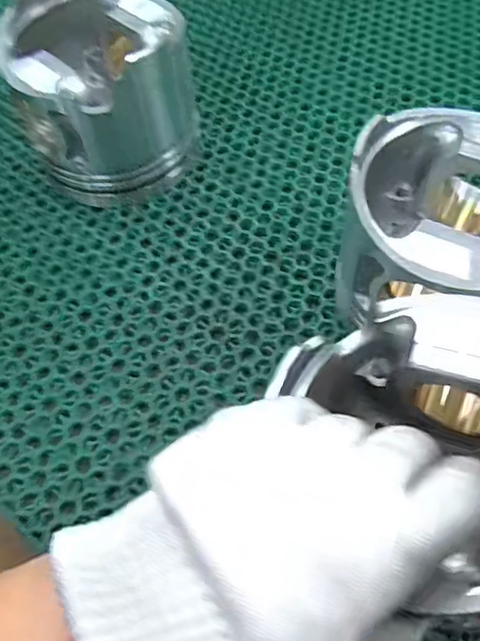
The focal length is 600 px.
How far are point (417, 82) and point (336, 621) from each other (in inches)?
15.86

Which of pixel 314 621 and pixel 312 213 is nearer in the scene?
pixel 314 621

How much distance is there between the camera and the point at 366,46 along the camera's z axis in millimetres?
479

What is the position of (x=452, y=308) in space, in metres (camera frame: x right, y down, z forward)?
(0.080, -0.004, 0.227)

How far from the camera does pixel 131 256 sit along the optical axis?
382 millimetres

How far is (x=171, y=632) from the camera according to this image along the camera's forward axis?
16.2 centimetres

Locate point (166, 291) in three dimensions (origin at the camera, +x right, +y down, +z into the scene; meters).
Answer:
(-0.045, -0.018, 0.366)

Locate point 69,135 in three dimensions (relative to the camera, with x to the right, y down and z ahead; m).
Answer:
(-0.102, -0.110, 0.362)

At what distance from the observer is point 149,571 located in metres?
0.171

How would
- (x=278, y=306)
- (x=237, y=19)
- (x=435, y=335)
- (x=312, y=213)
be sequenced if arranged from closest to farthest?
(x=435, y=335), (x=278, y=306), (x=312, y=213), (x=237, y=19)

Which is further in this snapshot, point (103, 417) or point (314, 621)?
point (103, 417)

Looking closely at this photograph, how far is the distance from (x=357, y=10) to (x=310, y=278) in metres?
0.273

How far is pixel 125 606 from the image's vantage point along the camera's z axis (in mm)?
167

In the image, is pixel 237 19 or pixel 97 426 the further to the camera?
pixel 237 19

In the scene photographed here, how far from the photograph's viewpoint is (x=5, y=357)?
347mm

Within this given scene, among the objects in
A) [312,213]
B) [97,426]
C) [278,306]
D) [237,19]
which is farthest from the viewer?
[237,19]

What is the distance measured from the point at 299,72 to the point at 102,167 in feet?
0.597

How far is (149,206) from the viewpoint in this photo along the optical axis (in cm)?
40.2

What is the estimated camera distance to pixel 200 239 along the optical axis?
1.267ft

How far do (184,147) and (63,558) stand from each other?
299mm

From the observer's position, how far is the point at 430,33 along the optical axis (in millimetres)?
484

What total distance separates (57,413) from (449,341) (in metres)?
0.211

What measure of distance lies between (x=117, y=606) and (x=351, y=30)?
0.467 metres
